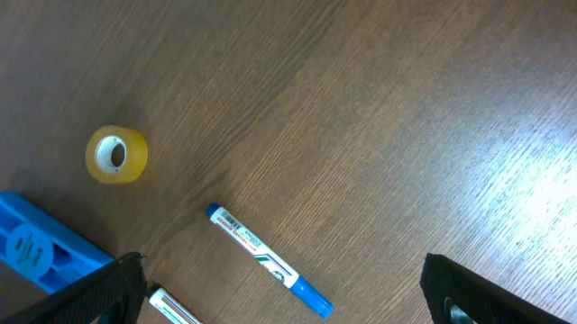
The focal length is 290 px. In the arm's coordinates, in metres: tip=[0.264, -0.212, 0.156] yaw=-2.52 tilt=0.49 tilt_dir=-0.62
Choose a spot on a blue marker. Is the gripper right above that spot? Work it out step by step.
Blue marker: at (269, 261)
Where the gripper would land: (318, 206)
Offset right in the picture ≈ -0.042 m
Offset up in the picture ≈ -0.047 m
Picture right, in the arm's axes = (cos(yaw), sin(yaw)) = (cos(-2.52), sin(-2.52)) = (-0.813, -0.582)
Picture up, in the arm's axes = (-sin(yaw), cos(yaw)) = (0.582, -0.813)
Move = offset right * picture right + offset up * picture up = -0.042 * (-0.813, -0.582) + (-0.047) * (0.582, -0.813) = (0.007, 0.063) m
Target = tip + move = (0.264, -0.212) + (0.007, 0.063) = (0.271, -0.149) m
Length of the move = sqrt(0.007^2 + 0.063^2) = 0.063 m
Lined up (within 0.02 m)? 0.063 >= 0.02, so no
